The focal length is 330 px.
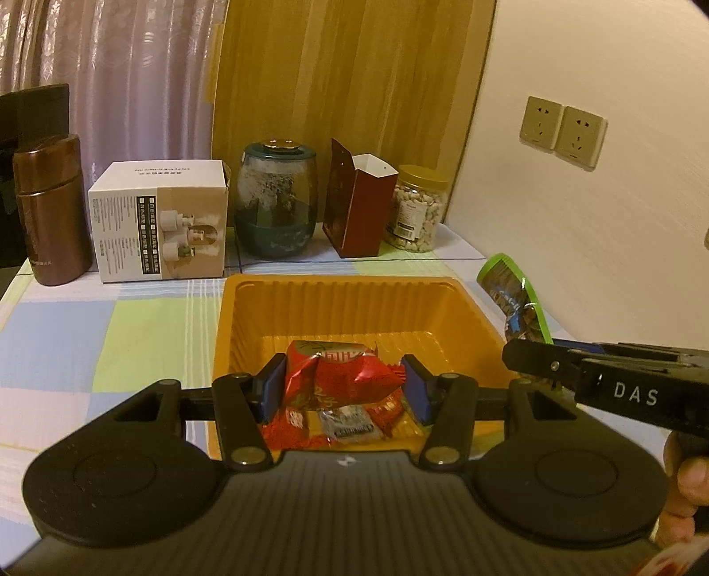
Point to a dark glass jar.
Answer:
(277, 204)

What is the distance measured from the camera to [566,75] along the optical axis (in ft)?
1.248

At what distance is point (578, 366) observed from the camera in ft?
0.412

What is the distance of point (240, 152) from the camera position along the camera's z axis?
0.490m

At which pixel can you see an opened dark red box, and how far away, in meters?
(357,204), 0.474 meters

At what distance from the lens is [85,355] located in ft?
0.865

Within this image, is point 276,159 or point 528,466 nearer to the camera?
point 528,466

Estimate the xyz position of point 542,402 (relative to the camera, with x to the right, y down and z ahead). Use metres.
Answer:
(0.057, 0.036, 0.079)

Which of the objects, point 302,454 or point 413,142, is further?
point 413,142

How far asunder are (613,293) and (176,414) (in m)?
0.531

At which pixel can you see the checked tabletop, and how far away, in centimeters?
(111, 328), 30.6 centimeters

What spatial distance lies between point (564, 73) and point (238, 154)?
1.866 feet

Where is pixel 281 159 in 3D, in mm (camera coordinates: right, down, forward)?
(-83, -155, 404)

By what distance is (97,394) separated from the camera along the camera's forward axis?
234mm

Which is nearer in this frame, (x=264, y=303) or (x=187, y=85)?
(x=264, y=303)

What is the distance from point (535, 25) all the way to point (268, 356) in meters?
0.704

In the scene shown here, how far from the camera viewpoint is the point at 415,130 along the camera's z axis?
0.580m

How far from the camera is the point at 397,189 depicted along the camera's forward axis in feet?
1.813

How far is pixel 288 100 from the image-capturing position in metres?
0.471

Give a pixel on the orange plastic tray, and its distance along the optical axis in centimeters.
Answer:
[346, 297], 36.0 centimeters

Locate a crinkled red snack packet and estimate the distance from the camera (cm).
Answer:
[337,377], 13.6 cm

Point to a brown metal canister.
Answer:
[51, 208]

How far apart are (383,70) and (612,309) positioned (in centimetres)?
53.9
